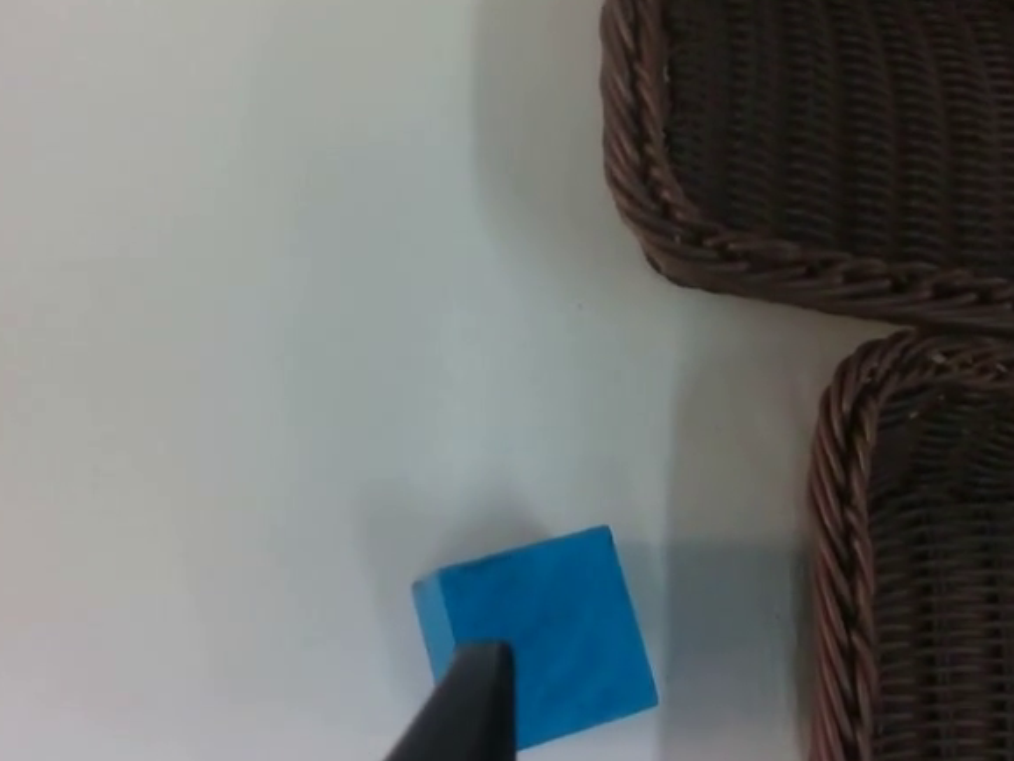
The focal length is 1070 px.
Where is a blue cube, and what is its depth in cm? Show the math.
Pixel: (555, 598)
Edge pixels: (507, 551), (561, 736)
Size in pixels = √((561 − 507)² + (736 − 551)²) = 193 px
Physical size ≈ 4.9 cm
Distance from the camera = focal length × physical size ÷ size in pixels = 1070 × 4.9 ÷ 193 = 27.2 cm
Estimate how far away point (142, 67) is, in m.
0.336
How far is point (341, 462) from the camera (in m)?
0.324
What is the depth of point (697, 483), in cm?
35.4
